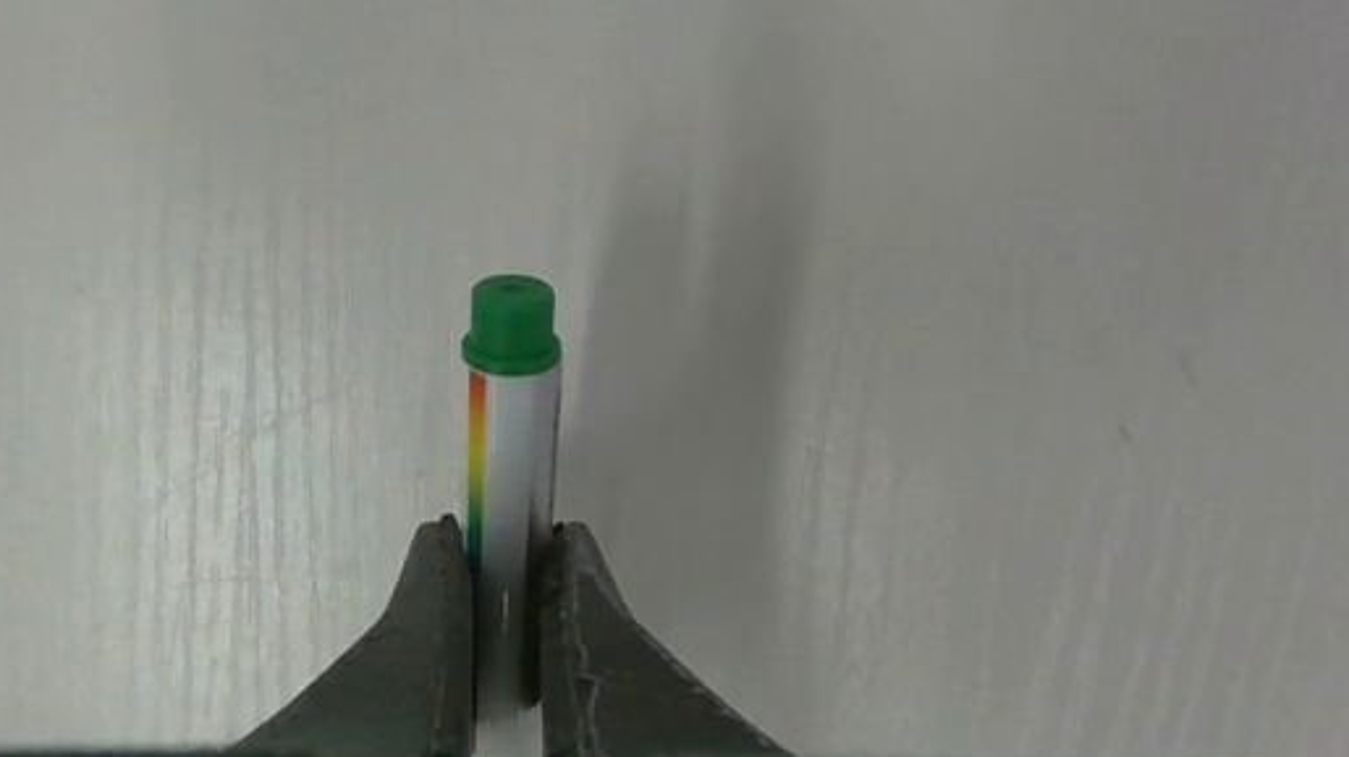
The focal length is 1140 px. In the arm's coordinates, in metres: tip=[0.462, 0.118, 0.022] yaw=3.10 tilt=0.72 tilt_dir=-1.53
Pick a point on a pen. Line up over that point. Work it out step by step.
Pen: pixel (512, 472)
Where the gripper would land: (523, 519)
Offset right in the image ≈ 0.001 m
Offset up in the image ≈ 0.015 m
Image right, in the arm's axes = (cos(yaw), sin(yaw)) = (cos(3.10), sin(3.10)) = (-0.999, 0.042)
Image up, in the arm's axes = (-sin(yaw), cos(yaw)) = (-0.042, -0.999)
Move = offset right × image right + offset up × image up = 0.001 × (-0.999, 0.042) + 0.015 × (-0.042, -0.999) = (-0.002, -0.015) m
Goal = tip + move = (0.462, 0.118) + (-0.002, -0.015) = (0.460, 0.103) m
Distance to move = √((-0.002)² + (-0.015)²) = 0.015 m
Lined up already (within 0.02 m)? 0.015 < 0.02, so yes
